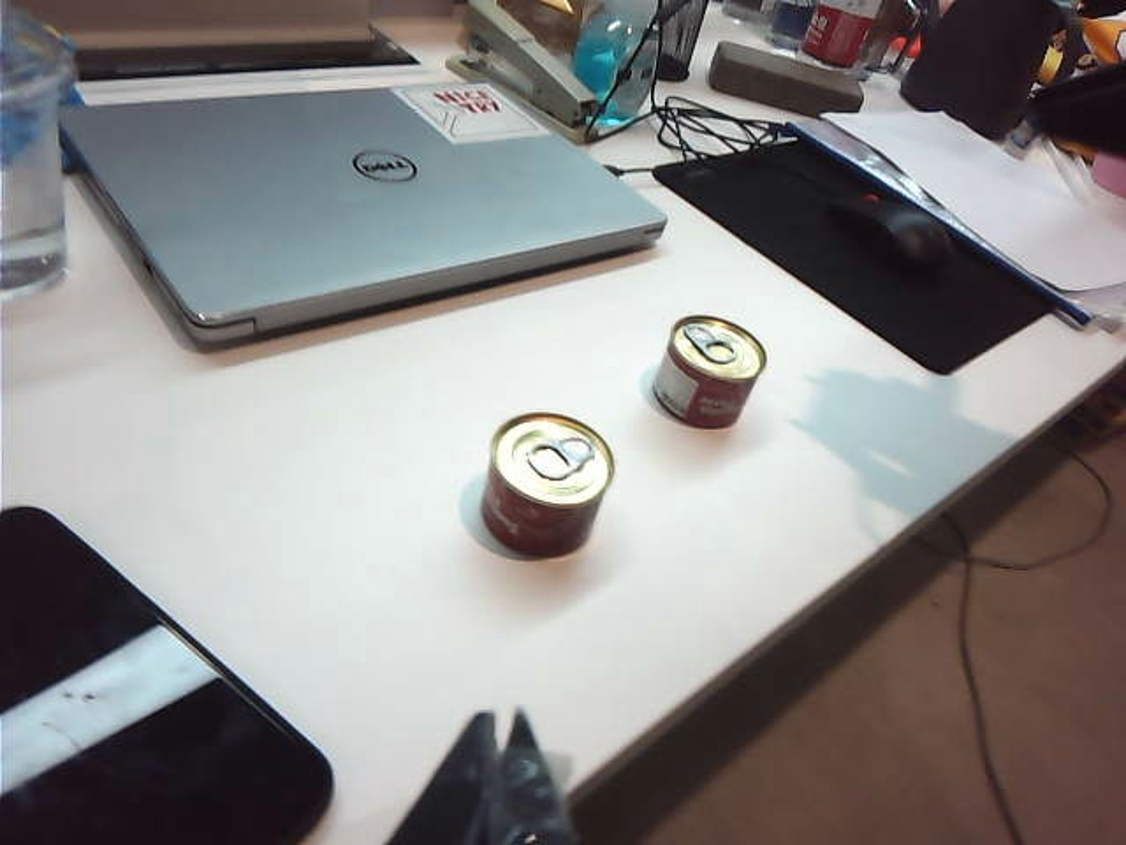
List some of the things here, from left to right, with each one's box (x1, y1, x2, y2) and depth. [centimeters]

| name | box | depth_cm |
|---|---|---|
| black smartphone | [0, 507, 333, 845] | 25.0 |
| clear drinking glass | [0, 0, 74, 298] | 33.6 |
| silver laptop | [62, 83, 665, 342] | 45.4 |
| stapler | [445, 0, 598, 143] | 68.8 |
| small tin can | [482, 412, 614, 556] | 33.3 |
| clear bottle | [574, 0, 658, 125] | 67.4 |
| small tin can | [653, 315, 767, 428] | 41.3 |
| black mouse pad | [654, 141, 1050, 375] | 67.2 |
| black mesh pen holder | [656, 0, 707, 81] | 82.9 |
| white paper sheet | [825, 111, 1126, 290] | 75.4 |
| black computer mouse | [829, 194, 954, 268] | 62.3 |

